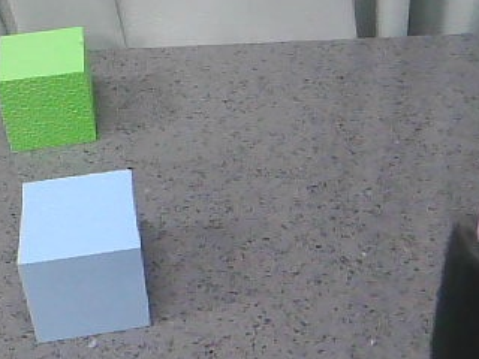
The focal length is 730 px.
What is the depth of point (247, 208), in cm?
46.0
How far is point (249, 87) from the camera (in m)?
0.568
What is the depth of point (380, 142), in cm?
50.3
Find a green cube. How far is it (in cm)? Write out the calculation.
Pixel: (41, 77)
Edges: (36, 31), (51, 145)
Size in the image = sqrt((51 - 36)**2 + (145 - 31)**2) = 115 px
Real size ~ 8.3 cm
Distance from the camera = focal length * real size / size in the image = 730 * 8.3 / 115 = 52.7 cm
